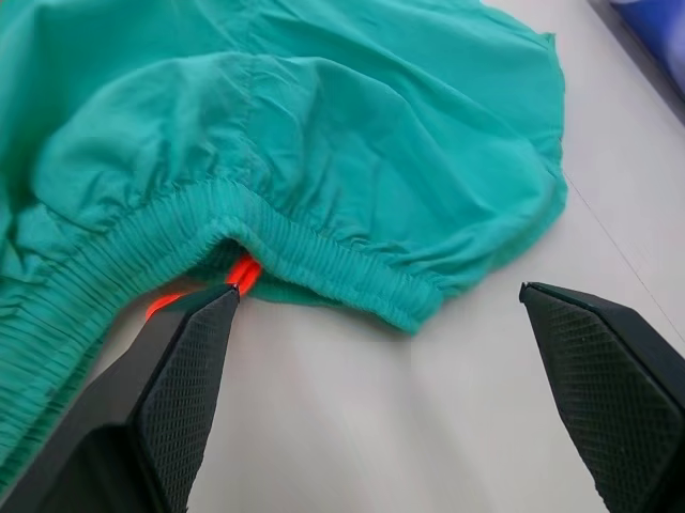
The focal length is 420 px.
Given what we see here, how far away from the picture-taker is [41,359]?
115mm

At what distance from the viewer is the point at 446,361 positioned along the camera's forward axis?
0.178 m

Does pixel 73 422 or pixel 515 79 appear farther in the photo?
pixel 515 79

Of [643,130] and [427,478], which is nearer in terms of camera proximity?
[427,478]

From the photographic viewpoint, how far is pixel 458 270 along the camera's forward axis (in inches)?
7.34

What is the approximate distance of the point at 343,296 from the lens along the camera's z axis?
0.539 feet

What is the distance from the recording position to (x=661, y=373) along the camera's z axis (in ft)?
0.199

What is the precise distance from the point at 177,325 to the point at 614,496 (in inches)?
3.06

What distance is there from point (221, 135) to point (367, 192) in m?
0.068

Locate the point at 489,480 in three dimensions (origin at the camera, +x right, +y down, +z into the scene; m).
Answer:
(0.059, 0.087, 0.162)

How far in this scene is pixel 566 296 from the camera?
85 mm

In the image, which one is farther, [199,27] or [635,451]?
[199,27]

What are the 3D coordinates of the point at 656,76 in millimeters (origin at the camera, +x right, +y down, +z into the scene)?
(311, -175, 407)

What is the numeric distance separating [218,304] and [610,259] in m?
0.255

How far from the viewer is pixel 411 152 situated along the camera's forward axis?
0.200m

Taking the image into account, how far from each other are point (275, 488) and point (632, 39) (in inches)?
20.73

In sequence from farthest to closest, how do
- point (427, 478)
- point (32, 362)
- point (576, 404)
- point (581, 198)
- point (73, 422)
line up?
point (581, 198), point (427, 478), point (32, 362), point (576, 404), point (73, 422)

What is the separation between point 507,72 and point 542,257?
0.137 metres

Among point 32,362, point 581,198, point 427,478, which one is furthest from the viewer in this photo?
point 581,198

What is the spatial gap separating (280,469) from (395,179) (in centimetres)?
12.9

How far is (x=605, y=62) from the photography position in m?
0.381

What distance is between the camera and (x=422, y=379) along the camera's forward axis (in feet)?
0.562

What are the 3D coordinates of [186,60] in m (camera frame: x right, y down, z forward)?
(-0.052, -0.067, 0.144)
